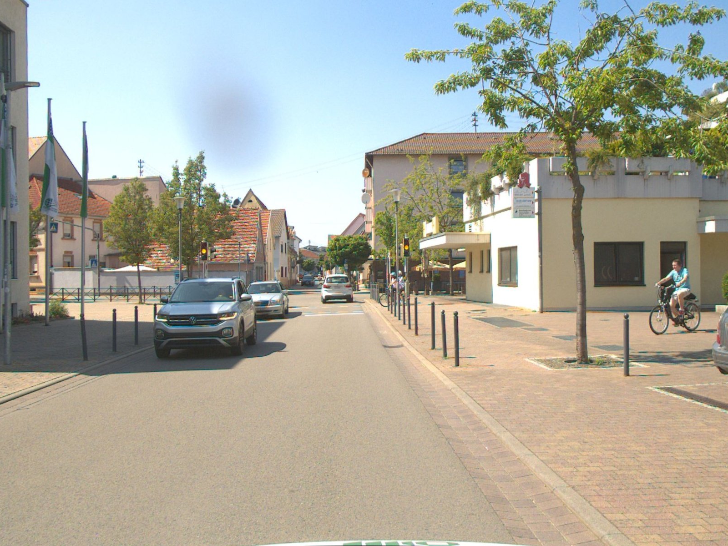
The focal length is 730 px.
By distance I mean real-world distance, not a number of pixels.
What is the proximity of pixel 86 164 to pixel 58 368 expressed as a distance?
617 inches

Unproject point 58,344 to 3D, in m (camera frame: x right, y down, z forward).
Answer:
(-7.58, 1.68, 18.18)

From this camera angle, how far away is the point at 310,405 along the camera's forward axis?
29.4ft

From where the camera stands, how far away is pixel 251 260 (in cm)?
6508

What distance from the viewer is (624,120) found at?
12.3 meters

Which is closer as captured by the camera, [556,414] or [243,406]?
[556,414]

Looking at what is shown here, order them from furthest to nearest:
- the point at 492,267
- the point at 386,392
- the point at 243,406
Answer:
1. the point at 492,267
2. the point at 386,392
3. the point at 243,406

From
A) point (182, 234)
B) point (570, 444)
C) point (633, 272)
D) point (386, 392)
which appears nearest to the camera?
point (570, 444)

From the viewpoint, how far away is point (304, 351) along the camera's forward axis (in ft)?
52.5

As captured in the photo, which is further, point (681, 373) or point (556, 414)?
point (681, 373)

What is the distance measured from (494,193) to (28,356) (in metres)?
20.9

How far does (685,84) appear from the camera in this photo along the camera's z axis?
43.9ft

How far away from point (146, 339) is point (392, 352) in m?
7.28

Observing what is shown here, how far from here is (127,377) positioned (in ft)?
39.7

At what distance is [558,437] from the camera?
271 inches

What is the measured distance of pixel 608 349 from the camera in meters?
14.9

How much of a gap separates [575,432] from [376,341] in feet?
38.9

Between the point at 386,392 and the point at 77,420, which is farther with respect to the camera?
the point at 386,392

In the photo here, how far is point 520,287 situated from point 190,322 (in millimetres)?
17253

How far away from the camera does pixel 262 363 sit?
13598mm

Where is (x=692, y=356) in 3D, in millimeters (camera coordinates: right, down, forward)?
(5847, 1422, 13114)

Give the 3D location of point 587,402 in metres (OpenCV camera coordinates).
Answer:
(2.70, 1.49, 8.91)

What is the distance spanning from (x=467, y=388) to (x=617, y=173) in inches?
743
